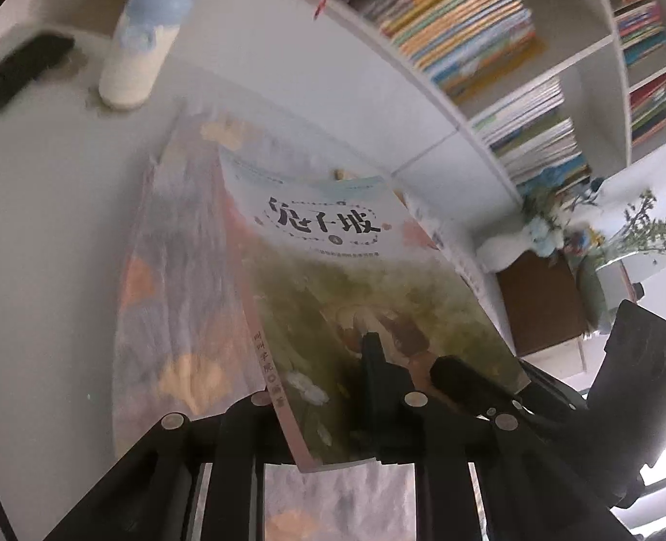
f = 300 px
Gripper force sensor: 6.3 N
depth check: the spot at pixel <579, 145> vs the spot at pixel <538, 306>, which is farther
the spot at pixel <538, 306>
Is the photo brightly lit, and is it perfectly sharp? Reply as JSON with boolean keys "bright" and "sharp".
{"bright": false, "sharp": false}
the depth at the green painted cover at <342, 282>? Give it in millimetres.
~143 millimetres
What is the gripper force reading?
The gripper force sensor reads 6.3 N.
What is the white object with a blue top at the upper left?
A bottle
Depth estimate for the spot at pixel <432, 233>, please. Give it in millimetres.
~538 millimetres
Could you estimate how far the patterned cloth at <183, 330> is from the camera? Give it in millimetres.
~187 millimetres
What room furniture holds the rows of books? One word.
Bookshelf
